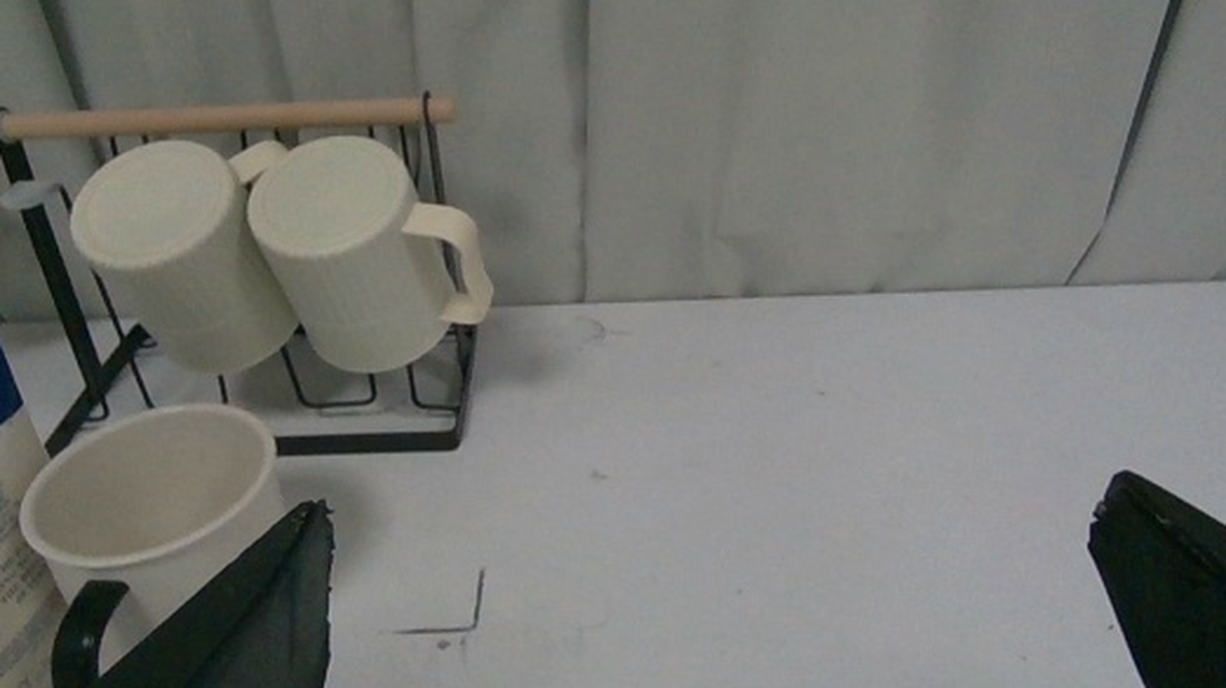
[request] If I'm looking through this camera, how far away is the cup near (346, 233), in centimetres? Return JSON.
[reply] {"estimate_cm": 41.4}
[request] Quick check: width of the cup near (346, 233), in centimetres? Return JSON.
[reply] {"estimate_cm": 8.3}
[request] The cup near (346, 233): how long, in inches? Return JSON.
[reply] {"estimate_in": 4.6}
